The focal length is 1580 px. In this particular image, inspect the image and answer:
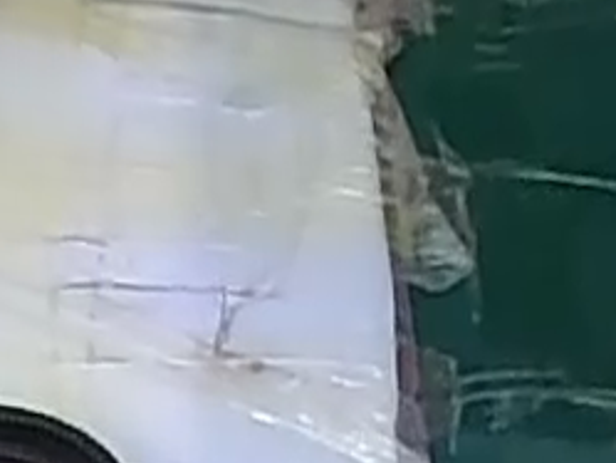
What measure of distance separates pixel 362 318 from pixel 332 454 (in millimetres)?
59

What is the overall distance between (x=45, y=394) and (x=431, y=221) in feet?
0.554

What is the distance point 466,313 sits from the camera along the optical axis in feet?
1.976

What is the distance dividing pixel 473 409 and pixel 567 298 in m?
0.070

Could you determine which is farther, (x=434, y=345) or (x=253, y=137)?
(x=253, y=137)

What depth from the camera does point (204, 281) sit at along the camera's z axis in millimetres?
591

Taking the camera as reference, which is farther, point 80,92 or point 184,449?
point 80,92

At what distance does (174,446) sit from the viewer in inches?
21.27

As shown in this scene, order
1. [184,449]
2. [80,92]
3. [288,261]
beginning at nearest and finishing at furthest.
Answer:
1. [184,449]
2. [288,261]
3. [80,92]

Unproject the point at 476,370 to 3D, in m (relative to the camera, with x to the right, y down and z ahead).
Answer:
(0.062, 0.051, 0.581)

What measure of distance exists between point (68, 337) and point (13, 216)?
0.062 meters

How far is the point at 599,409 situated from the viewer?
57.1cm

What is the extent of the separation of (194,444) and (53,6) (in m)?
0.248

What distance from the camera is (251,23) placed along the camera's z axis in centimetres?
68.7

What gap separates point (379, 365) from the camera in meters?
0.566

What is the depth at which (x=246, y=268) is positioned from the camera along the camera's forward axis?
0.592 metres

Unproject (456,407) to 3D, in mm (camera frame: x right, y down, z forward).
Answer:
(54, 64, 569)

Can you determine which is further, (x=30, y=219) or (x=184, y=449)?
(x=30, y=219)

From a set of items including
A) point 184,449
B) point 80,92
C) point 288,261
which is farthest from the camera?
point 80,92

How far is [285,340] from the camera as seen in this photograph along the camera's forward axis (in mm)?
574

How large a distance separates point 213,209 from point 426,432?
0.128 metres

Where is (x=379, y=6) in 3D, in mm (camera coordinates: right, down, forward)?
(33, -101, 718)

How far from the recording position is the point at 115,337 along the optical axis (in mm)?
573
